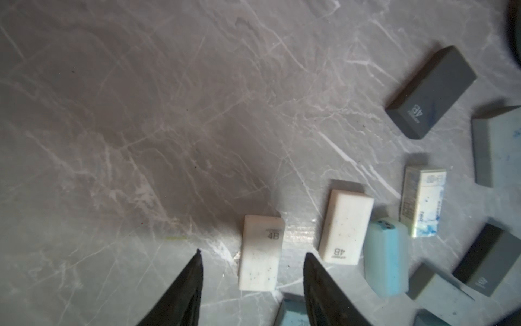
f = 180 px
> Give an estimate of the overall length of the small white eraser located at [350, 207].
4.6 cm
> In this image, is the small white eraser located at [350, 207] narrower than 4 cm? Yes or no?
yes
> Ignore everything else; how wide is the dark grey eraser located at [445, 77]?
2.6 cm
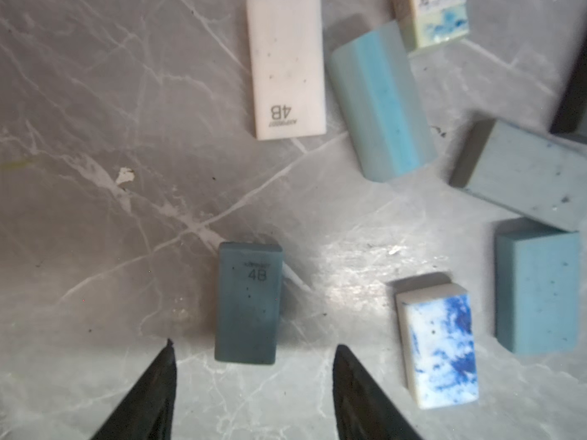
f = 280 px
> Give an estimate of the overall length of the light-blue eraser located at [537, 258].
4.6 cm
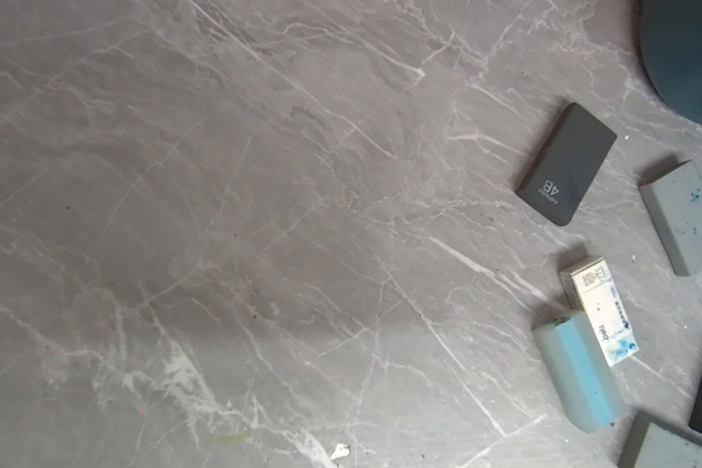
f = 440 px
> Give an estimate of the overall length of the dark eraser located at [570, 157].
4.7 cm
